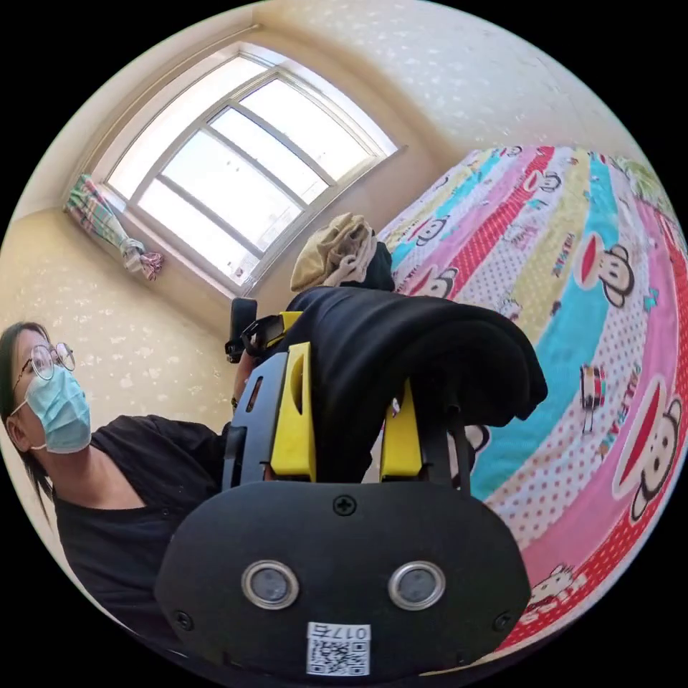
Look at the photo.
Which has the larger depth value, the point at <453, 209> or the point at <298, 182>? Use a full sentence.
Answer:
Between the point at <298, 182> and the point at <453, 209>, the one that lies farther from the camera is the point at <298, 182>.
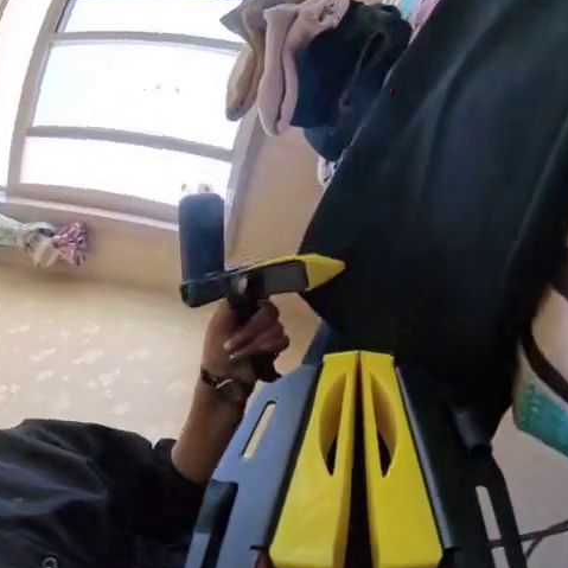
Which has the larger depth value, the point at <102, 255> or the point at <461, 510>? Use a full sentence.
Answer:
Between the point at <461, 510> and the point at <102, 255>, the one that lies farther from the camera is the point at <102, 255>.
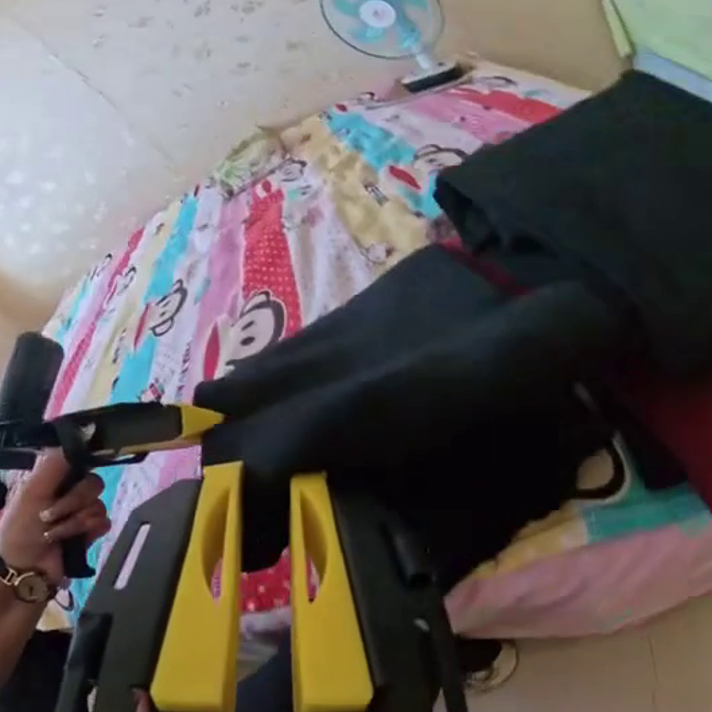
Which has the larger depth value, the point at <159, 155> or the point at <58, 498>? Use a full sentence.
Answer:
Between the point at <58, 498> and the point at <159, 155>, the one that lies farther from the camera is the point at <159, 155>.
